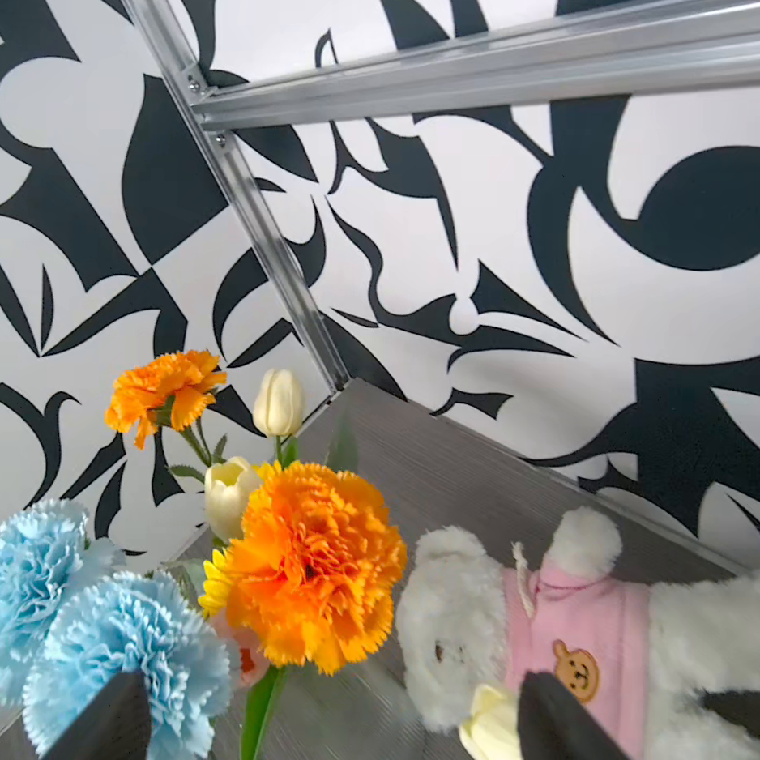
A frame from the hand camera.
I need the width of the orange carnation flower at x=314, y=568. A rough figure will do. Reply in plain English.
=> Best guess: 67 mm.
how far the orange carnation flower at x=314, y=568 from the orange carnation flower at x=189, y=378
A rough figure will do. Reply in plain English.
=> About 174 mm apart.
